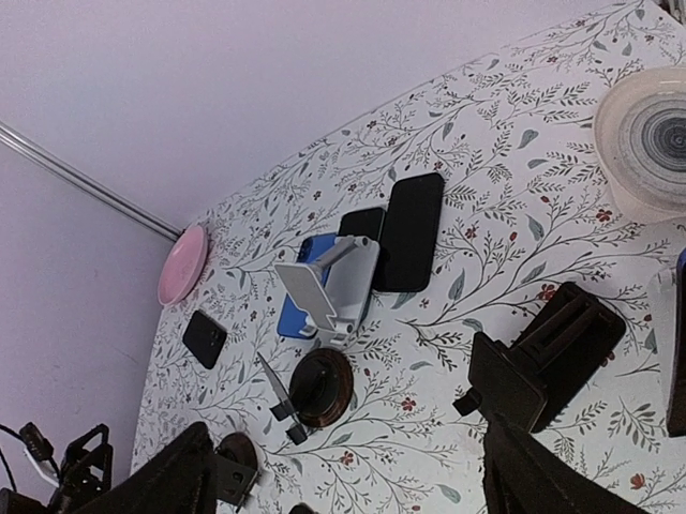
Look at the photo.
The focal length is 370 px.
What's the depth of point [624, 224] in this frame?
Roughly 25.5 cm.
What's the depth of point [497, 330] in this frame?
Roughly 29.9 cm.
What's the depth of point [46, 124] in this frame?
Roughly 60.4 cm.
What's the depth of point [468, 231] in this frame?
Roughly 36.4 cm.
